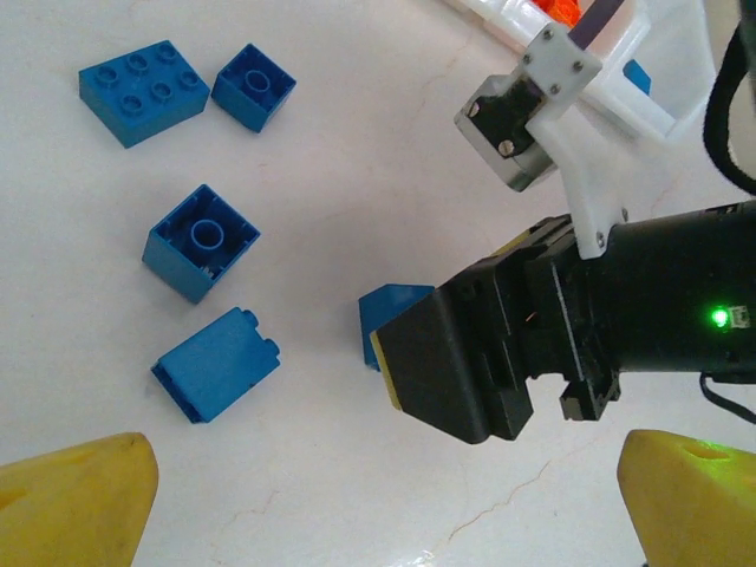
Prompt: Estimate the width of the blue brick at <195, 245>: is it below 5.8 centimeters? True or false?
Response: true

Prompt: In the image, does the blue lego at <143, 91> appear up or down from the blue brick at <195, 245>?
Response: up

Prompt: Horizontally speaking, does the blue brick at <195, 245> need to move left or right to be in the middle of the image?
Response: right

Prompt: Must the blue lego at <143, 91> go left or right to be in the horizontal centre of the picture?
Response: right

